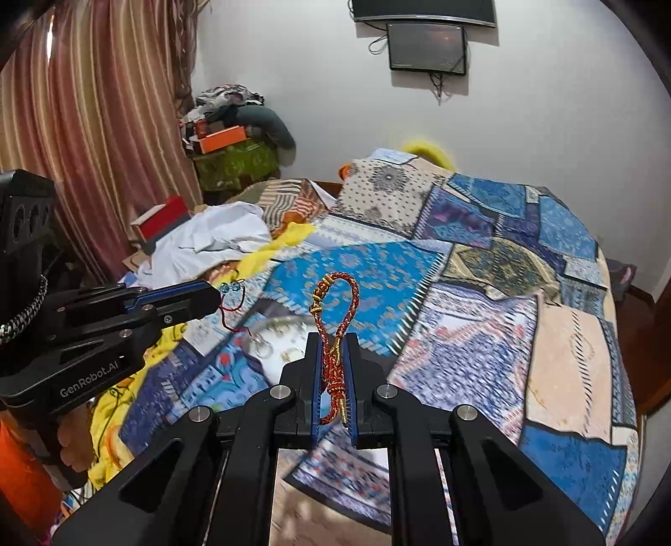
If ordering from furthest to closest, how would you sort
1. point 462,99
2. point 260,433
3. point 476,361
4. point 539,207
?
point 462,99
point 539,207
point 476,361
point 260,433

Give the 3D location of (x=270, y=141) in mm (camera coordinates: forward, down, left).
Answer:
(1583, -940, 389)

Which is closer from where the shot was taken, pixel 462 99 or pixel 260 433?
pixel 260 433

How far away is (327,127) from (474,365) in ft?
5.303

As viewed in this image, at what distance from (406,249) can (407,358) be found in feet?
0.790

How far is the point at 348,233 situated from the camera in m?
0.613

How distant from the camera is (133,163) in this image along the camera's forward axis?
125.6 cm

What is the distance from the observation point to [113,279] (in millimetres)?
1295

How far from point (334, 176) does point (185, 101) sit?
4.568 ft

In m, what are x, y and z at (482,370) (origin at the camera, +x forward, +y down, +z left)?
(0.209, 0.090, -0.152)

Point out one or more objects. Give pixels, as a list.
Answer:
- red braided bracelet (336,319)

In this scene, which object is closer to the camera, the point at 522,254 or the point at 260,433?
the point at 260,433

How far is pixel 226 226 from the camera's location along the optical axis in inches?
35.06

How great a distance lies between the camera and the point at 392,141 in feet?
4.358

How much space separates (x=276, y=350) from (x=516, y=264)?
1.474 ft

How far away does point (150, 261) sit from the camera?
764 millimetres

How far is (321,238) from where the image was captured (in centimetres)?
61.9

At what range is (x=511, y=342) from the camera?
0.225 meters
